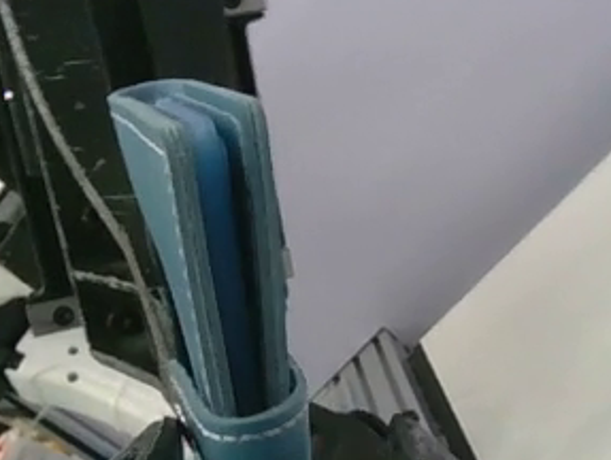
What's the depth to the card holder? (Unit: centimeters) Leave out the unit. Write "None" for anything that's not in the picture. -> 11.2
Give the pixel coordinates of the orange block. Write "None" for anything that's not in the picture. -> None
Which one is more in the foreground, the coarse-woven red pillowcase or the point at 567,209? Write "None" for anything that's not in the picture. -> None
